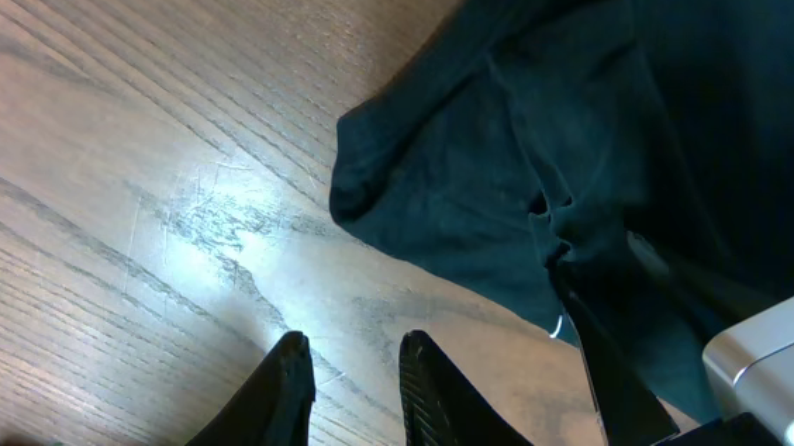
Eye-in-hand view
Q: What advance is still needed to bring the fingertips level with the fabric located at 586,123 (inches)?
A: 4.8
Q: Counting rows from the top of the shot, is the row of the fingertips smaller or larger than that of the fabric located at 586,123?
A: larger
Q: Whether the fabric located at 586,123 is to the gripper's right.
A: yes
